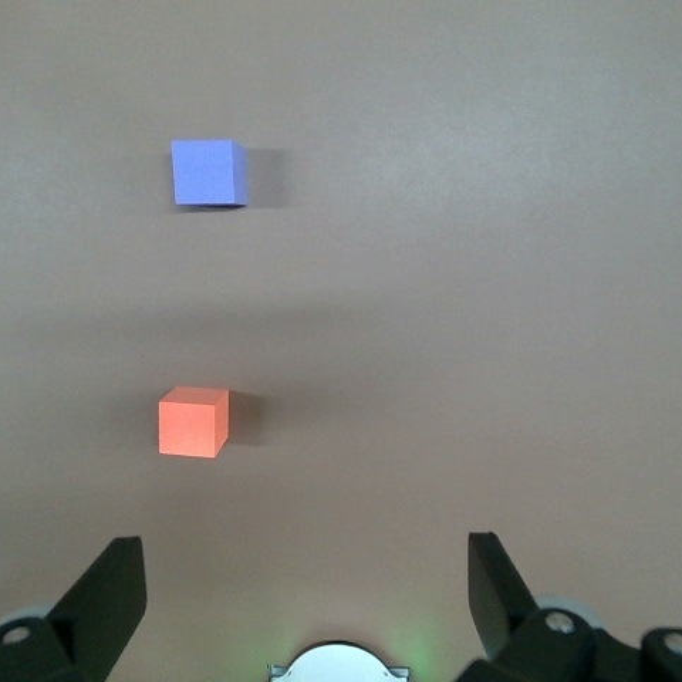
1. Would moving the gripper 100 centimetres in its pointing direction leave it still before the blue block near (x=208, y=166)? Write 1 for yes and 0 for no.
0
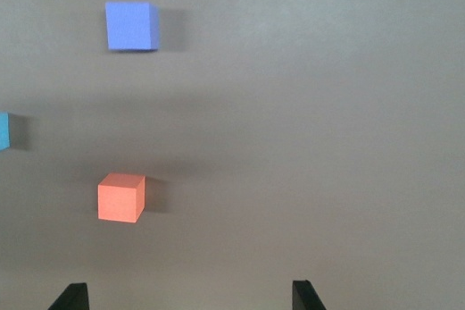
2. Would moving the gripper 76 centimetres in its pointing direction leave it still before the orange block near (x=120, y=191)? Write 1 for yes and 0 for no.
0
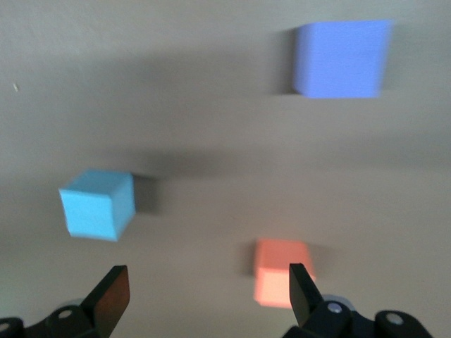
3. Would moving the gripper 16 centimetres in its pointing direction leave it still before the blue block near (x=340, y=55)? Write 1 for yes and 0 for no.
0
